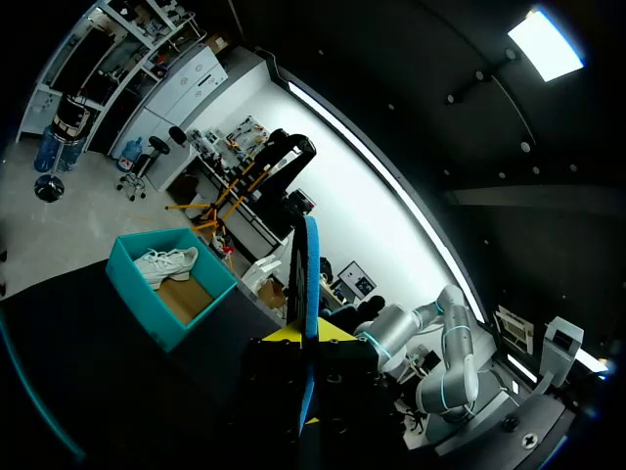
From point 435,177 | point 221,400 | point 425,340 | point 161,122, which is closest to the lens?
point 221,400

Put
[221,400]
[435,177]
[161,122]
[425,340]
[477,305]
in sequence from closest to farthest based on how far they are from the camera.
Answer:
[221,400], [161,122], [435,177], [477,305], [425,340]

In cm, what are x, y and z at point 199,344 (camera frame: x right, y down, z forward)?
(-34.2, 31.7, 50.5)

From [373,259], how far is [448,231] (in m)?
1.37

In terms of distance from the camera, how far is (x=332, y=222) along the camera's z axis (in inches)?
124.66

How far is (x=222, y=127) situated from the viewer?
2964 mm

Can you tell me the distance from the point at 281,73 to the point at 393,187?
9.015 ft

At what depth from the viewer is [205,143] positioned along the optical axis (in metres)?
2.68

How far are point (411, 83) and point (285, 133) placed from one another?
1747mm

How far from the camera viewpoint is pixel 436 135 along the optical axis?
7.080 feet

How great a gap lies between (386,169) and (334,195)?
90.3 centimetres

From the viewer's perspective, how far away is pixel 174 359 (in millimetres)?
386

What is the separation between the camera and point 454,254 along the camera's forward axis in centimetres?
284.8

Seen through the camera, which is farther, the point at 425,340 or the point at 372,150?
the point at 425,340

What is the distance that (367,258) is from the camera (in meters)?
3.24

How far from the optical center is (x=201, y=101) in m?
2.25

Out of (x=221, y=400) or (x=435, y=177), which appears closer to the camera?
(x=221, y=400)

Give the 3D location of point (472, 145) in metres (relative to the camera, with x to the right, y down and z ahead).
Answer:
(1.923, -1.125, 1.702)

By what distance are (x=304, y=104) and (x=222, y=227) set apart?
8.007ft

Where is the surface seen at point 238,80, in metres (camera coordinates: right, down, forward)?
(-1.111, -2.417, 2.305)

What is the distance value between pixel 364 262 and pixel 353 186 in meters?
1.23

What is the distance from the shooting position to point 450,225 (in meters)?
2.82

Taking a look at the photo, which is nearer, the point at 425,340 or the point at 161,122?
the point at 161,122
